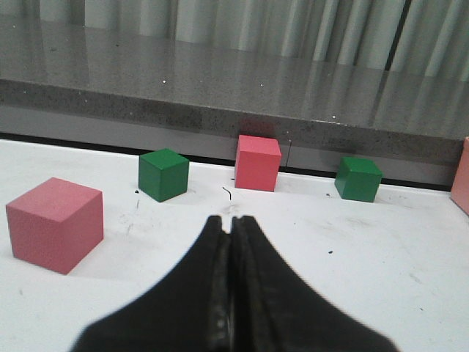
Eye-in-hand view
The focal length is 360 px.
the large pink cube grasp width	9.5cm
